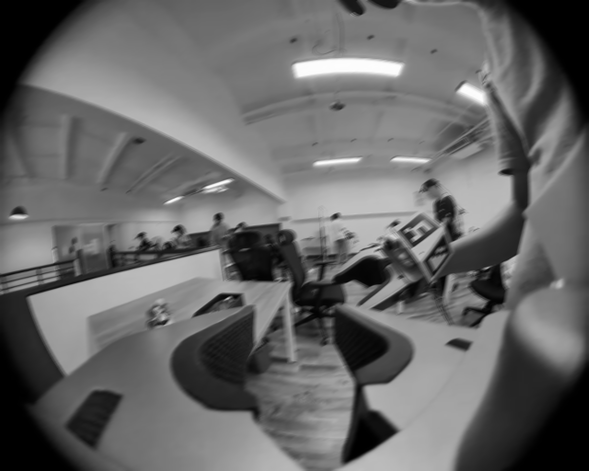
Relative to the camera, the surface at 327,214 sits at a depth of 4.72 m.
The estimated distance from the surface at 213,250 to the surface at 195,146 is 1.30 m.
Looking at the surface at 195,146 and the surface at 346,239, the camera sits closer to the surface at 195,146.
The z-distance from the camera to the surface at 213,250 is 1.53 m.
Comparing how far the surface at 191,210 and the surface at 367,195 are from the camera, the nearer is the surface at 367,195.
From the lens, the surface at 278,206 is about 5.03 m away.
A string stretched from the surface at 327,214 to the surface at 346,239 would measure 1.30 m.
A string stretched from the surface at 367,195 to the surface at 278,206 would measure 3.22 m.
